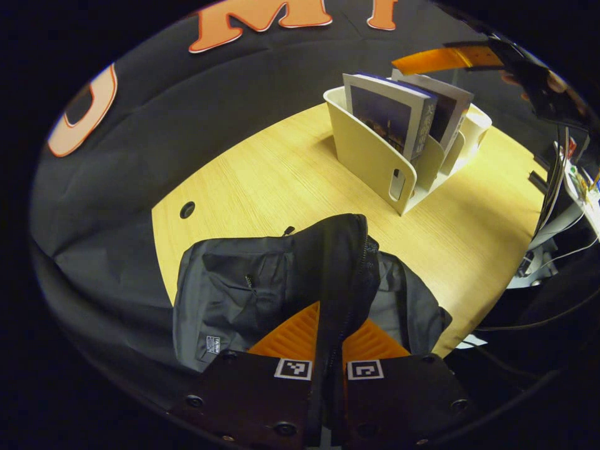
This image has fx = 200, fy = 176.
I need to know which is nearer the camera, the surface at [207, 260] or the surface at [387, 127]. the surface at [387, 127]
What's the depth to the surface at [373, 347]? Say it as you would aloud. eight centimetres
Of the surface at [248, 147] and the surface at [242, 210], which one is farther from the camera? the surface at [248, 147]
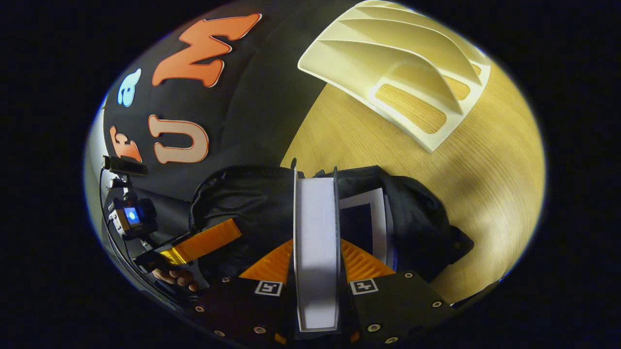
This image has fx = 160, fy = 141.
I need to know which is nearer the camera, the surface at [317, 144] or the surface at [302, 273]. the surface at [302, 273]
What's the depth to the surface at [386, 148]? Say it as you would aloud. twenty-five centimetres
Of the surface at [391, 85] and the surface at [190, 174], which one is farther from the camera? the surface at [190, 174]
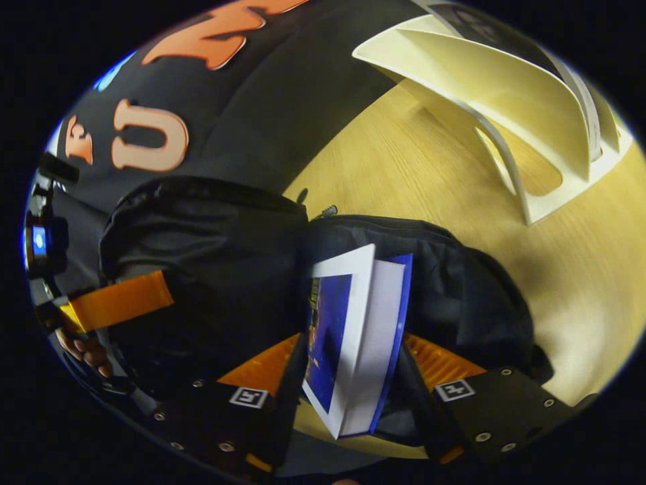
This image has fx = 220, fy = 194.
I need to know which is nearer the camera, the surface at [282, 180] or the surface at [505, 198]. the surface at [505, 198]
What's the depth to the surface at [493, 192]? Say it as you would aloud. sixteen centimetres
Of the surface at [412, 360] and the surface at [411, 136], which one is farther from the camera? the surface at [411, 136]
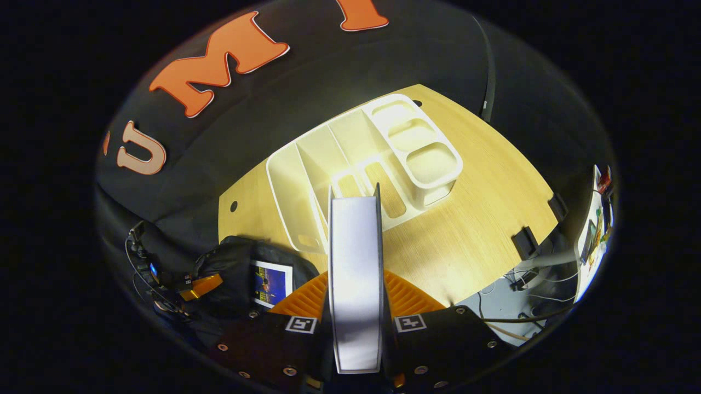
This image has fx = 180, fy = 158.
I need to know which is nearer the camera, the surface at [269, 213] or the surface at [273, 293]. the surface at [273, 293]
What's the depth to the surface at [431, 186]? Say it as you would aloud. twenty-five centimetres
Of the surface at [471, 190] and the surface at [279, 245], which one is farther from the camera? the surface at [279, 245]
